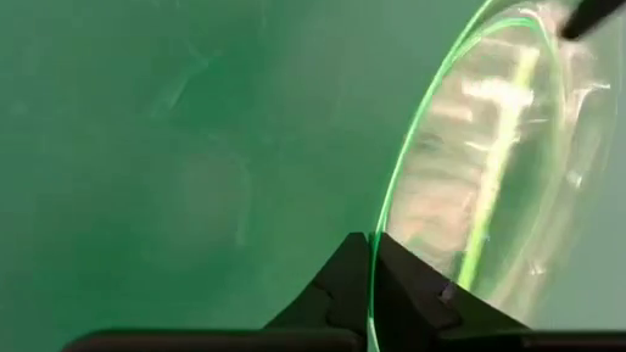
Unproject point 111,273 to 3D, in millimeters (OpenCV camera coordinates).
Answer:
(-76, 37, 150)

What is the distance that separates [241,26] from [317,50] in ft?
0.127

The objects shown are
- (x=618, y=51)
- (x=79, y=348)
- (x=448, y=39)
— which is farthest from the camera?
(x=618, y=51)

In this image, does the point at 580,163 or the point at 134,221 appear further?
the point at 580,163

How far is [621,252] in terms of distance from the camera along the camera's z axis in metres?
0.291

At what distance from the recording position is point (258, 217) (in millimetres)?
177

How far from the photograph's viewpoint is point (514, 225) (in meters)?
0.241

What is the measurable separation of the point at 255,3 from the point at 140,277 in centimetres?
13.2

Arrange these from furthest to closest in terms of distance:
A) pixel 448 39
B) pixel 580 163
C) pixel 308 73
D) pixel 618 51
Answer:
pixel 618 51
pixel 580 163
pixel 448 39
pixel 308 73

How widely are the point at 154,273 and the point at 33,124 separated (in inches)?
2.75

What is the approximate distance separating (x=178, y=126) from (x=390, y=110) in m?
0.110

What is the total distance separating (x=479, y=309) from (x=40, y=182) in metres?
0.151

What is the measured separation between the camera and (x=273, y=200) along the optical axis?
0.593ft

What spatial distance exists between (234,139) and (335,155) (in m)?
0.051

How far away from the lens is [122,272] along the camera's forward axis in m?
0.152

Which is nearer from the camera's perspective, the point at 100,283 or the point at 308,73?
the point at 100,283

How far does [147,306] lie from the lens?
0.506 feet

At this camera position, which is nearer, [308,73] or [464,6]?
[308,73]

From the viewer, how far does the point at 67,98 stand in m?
0.152

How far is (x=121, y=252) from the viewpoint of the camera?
15.3cm

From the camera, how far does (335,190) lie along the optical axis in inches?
7.66

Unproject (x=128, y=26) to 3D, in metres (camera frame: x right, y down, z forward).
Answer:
(-0.075, -0.061, 0.164)

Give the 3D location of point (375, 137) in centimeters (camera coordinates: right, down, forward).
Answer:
(3.3, -2.1, 20.9)
